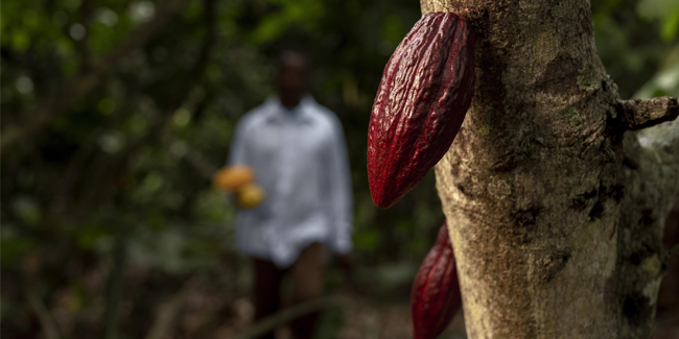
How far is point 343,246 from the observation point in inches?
86.7

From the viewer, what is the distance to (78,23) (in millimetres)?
2021

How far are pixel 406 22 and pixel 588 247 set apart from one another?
1528 millimetres

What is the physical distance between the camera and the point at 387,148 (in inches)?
11.9

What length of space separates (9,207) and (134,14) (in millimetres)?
1311

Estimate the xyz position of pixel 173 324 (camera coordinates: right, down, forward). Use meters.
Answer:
(-0.87, 0.82, 2.57)

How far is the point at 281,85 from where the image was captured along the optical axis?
215 centimetres

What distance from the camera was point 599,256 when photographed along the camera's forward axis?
1.15 feet

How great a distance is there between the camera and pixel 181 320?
8.89 feet

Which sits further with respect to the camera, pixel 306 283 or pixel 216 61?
pixel 216 61

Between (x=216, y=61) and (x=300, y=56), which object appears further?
(x=216, y=61)

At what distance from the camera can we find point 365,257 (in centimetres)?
340

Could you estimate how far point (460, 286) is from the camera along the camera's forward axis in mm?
404

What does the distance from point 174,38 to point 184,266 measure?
52.5 inches

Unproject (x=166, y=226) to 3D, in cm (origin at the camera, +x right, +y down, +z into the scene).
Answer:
(-94, 31, 264)

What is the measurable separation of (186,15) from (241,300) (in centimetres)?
179

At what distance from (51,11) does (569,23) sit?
7.65 ft

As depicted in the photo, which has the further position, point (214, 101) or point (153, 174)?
point (153, 174)

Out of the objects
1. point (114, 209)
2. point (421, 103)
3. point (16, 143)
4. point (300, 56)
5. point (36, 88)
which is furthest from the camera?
point (114, 209)

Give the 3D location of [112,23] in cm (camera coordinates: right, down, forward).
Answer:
(-124, -80, 265)

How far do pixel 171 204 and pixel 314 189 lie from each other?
1.86 metres

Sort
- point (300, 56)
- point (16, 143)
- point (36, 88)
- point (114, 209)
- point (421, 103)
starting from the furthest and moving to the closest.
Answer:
point (114, 209) → point (36, 88) → point (300, 56) → point (16, 143) → point (421, 103)

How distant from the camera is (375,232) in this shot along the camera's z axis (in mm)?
3152
